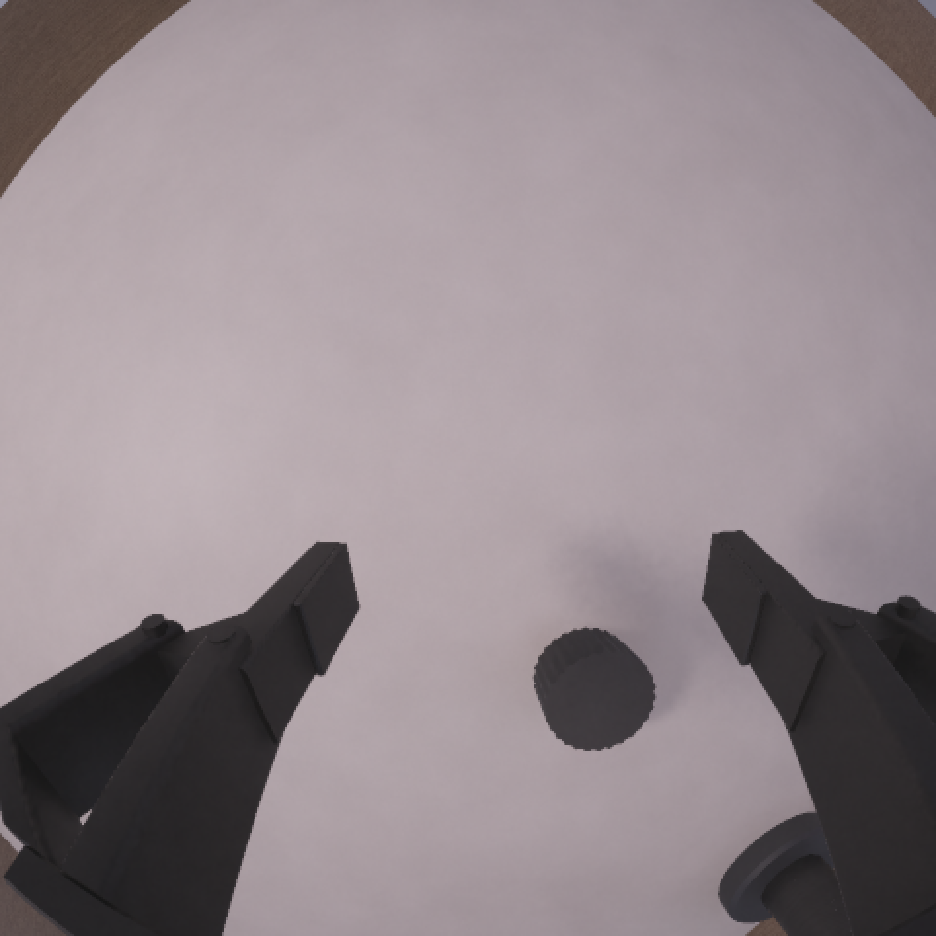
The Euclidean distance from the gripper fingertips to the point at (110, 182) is 0.30 m.
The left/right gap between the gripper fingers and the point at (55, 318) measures 0.25 m left.
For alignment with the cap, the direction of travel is right.
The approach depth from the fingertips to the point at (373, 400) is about 0.09 m.
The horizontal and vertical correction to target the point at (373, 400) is 0.06 m left and 0.02 m up.
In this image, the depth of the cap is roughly 0.16 m.
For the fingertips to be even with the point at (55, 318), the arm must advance 0.08 m.
